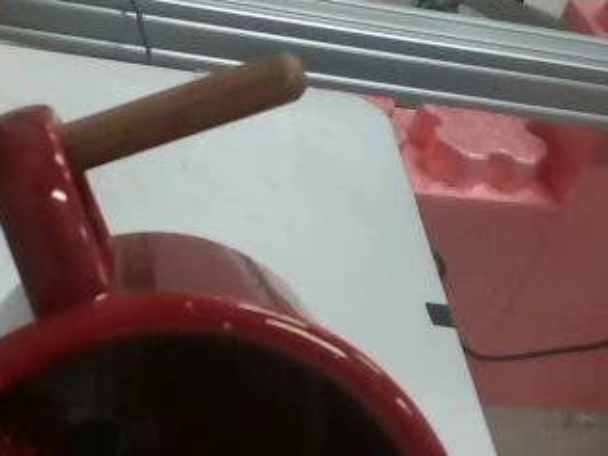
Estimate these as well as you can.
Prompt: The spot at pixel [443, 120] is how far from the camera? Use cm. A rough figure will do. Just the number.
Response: 119

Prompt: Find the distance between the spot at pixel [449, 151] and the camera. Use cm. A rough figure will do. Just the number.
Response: 117

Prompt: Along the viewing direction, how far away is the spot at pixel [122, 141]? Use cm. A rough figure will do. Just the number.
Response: 20

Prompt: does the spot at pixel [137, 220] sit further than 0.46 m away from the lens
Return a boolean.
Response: true

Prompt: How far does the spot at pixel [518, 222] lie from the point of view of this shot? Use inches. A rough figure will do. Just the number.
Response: 48

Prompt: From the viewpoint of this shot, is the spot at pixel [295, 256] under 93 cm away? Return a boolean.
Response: true

